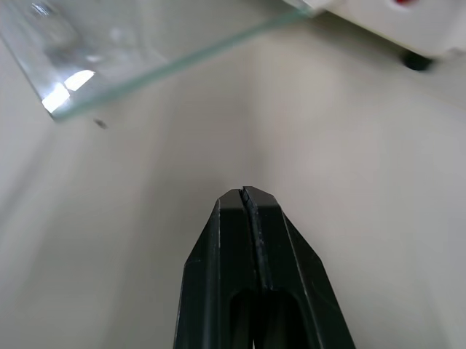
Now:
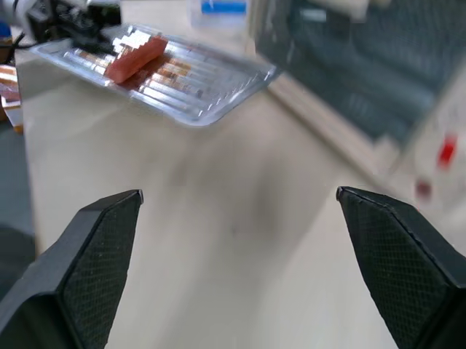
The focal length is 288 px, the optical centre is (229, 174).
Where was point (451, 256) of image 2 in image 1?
on the gripper
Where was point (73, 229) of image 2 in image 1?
on the gripper
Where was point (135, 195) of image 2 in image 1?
on the gripper
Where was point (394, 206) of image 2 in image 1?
on the gripper
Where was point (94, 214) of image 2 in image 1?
on the gripper
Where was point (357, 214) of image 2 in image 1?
on the gripper
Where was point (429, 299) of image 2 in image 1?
on the gripper
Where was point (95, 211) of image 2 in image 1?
on the gripper
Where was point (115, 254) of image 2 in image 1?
on the gripper
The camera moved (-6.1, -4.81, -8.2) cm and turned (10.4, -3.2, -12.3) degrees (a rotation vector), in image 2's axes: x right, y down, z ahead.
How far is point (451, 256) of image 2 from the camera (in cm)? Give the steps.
Same point in image 1: it moves with the camera, so can't triangulate
Estimated depth ~ 6.0 cm
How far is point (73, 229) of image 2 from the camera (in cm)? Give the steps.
Same point in image 1: it moves with the camera, so can't triangulate
Estimated depth ~ 6.8 cm
